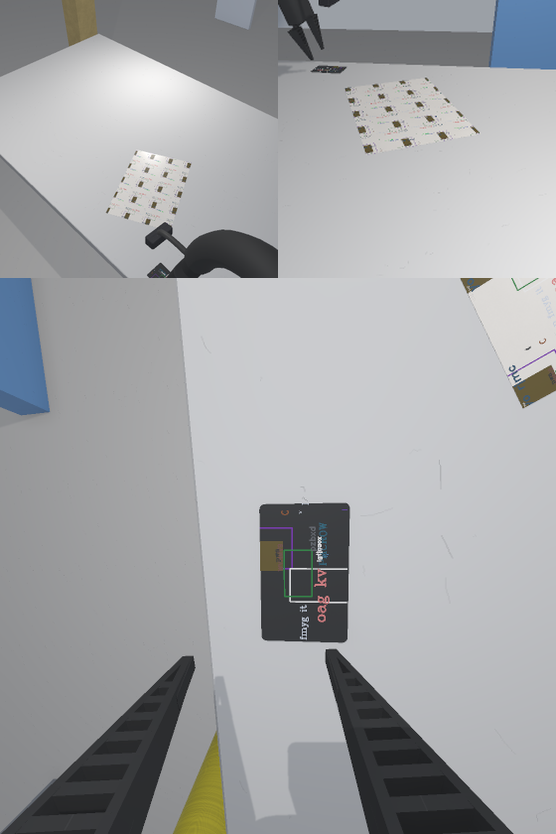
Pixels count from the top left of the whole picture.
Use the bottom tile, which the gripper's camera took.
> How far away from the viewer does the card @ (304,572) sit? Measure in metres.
0.169
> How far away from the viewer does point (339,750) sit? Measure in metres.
0.180
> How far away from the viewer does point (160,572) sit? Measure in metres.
1.121
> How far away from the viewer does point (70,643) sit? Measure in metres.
1.194
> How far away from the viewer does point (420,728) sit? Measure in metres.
0.174
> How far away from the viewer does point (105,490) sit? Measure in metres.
1.105
